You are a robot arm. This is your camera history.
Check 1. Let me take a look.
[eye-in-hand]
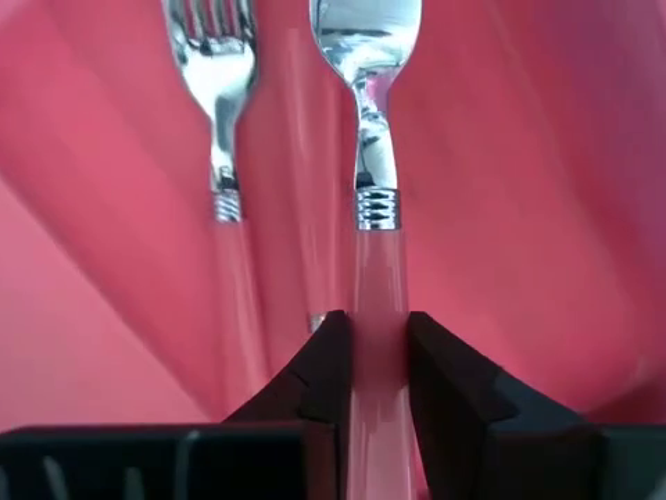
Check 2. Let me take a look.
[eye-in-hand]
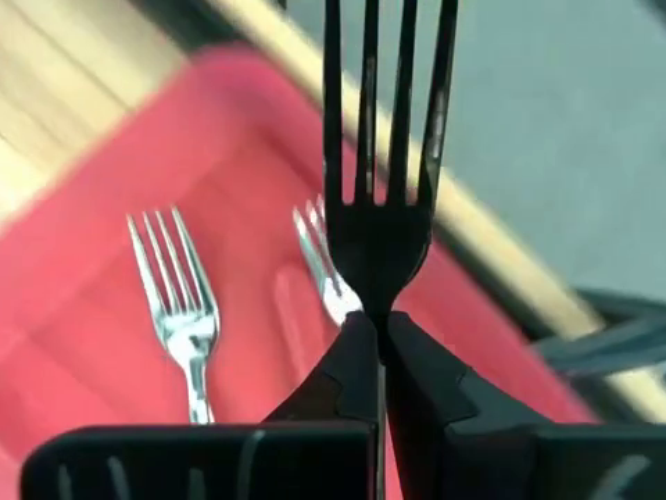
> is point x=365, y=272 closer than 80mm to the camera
no
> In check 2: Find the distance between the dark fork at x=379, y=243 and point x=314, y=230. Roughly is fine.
About 88mm apart.
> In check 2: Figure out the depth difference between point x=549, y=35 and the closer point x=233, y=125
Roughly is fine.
Point x=549, y=35 sits 651mm further back.
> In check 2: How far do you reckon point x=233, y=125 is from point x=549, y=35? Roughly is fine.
It's about 870mm.
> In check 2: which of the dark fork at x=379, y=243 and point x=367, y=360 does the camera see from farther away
The dark fork at x=379, y=243 lies farther out.
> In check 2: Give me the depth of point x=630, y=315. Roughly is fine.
It's roughly 195mm from the lens.
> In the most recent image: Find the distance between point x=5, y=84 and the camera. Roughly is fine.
Close to 186mm.
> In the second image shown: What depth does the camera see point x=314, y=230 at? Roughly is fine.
Looks like 191mm.
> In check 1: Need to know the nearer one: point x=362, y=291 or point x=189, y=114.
Point x=362, y=291 is in front.
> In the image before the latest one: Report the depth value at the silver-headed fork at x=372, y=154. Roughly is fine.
Somewhere near 106mm.
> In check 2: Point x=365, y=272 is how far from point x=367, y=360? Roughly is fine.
About 31mm apart.
